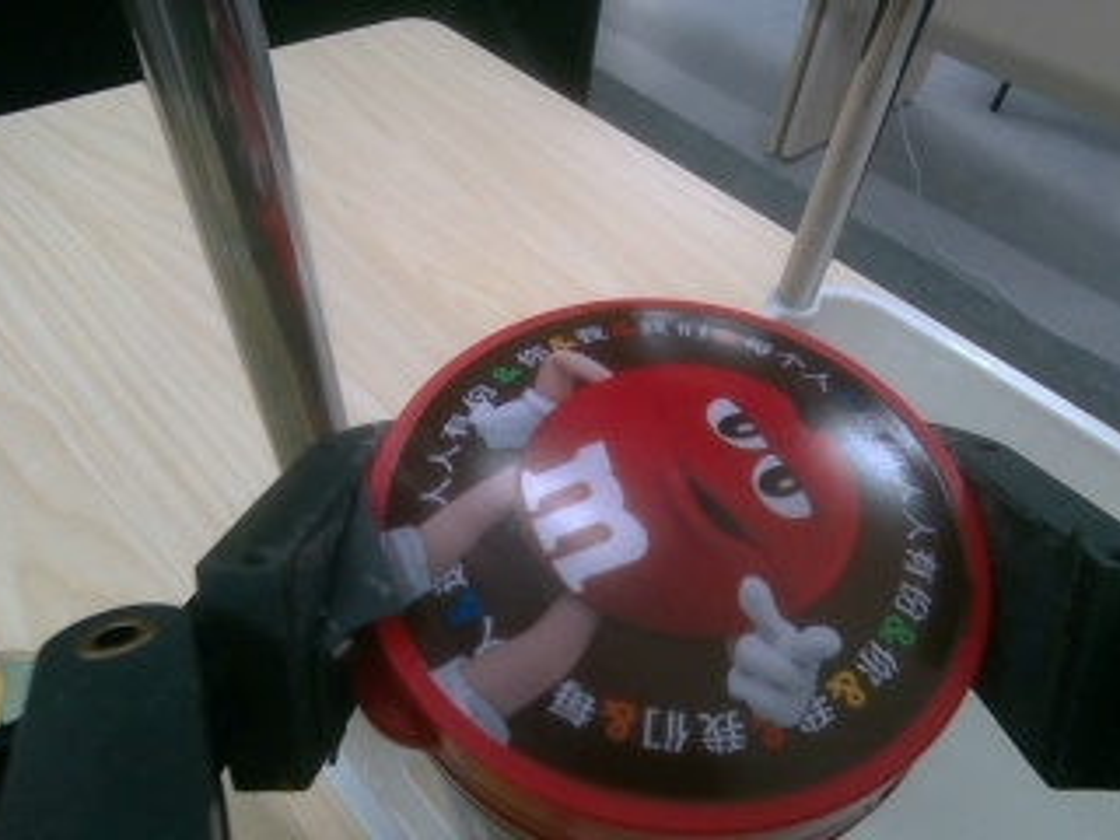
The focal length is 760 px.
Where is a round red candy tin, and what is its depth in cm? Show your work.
Location: (677, 561)
Endpoints: (393, 568), (985, 568)
Apparent span = 985 - 393 = 592 px
Real span ~ 6.0 cm
Distance = focal length * real span / apparent span = 760 * 6.0 / 592 = 7.7 cm
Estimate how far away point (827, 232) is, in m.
0.226
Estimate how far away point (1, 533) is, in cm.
24.6
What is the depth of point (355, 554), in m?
0.076
